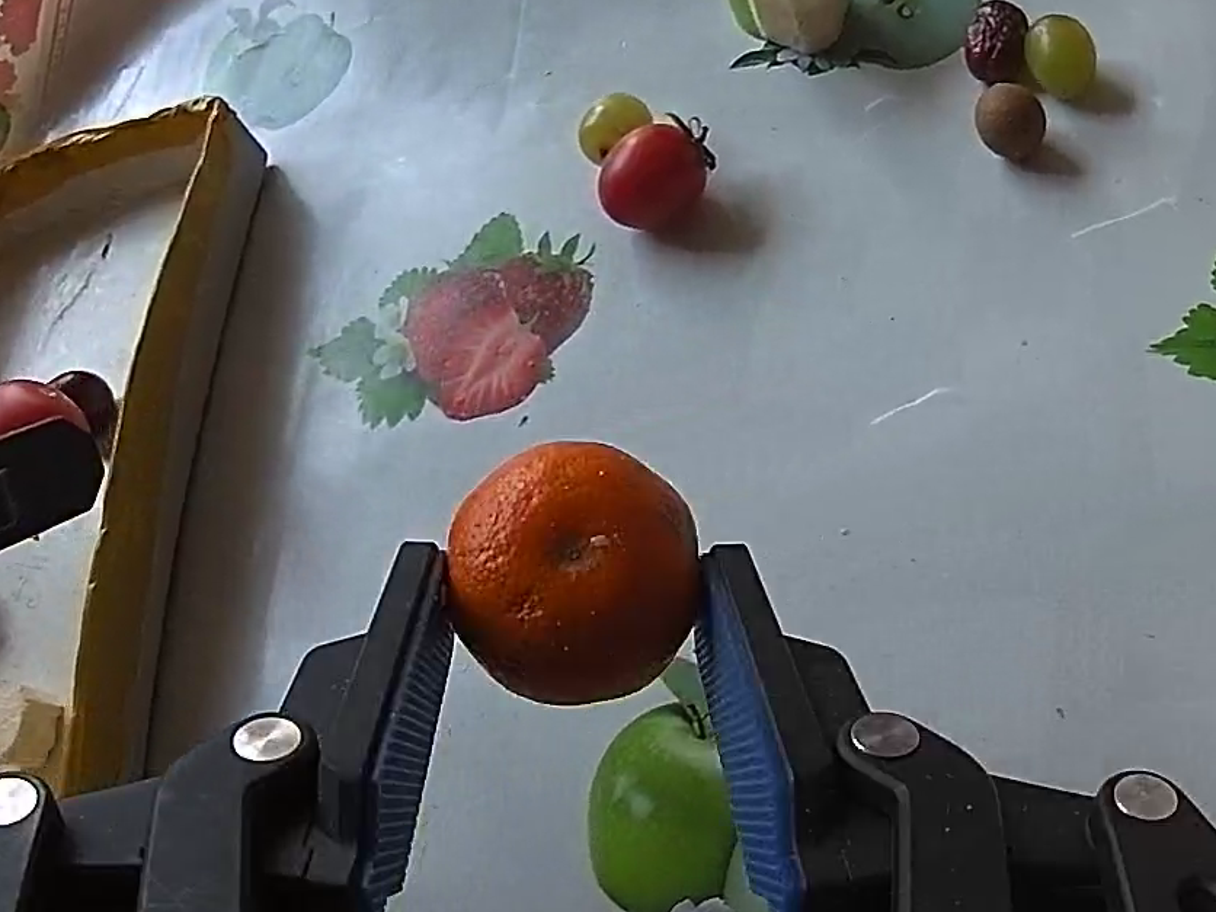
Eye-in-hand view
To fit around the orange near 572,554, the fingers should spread 3.3 centimetres.
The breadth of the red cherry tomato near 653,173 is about 2.9 centimetres.
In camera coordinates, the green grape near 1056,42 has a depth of 23.0 centimetres.
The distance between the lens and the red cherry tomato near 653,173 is 25.4 centimetres.
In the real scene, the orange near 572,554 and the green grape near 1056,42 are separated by 22.3 centimetres, point to point.
